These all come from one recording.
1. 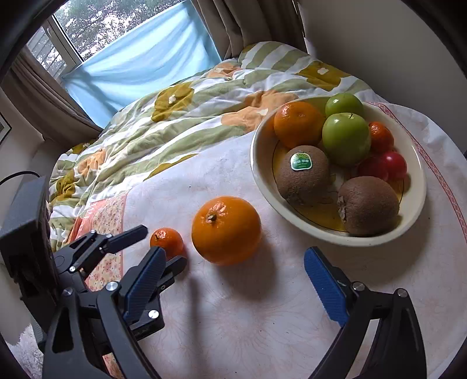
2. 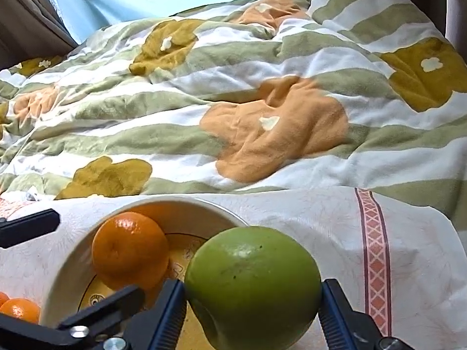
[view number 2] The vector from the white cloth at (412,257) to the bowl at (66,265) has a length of 26.3 cm.
